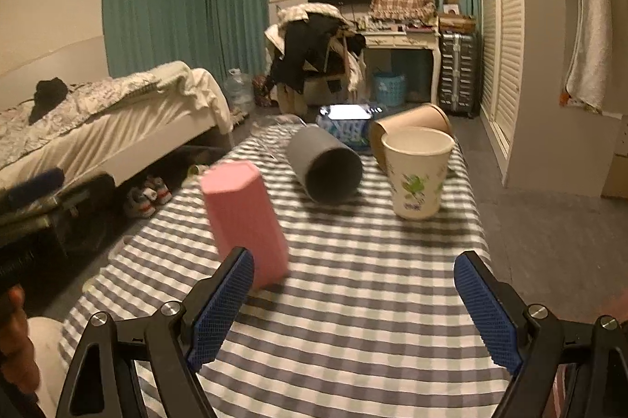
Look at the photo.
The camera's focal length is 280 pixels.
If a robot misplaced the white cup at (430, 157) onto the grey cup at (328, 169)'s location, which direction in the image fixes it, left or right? Right.
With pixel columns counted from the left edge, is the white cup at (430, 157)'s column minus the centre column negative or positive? Positive.
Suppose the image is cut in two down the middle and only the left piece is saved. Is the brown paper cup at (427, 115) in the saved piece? No.
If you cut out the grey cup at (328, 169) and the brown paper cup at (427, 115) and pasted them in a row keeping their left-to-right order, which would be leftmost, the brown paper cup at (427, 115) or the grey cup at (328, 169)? The grey cup.
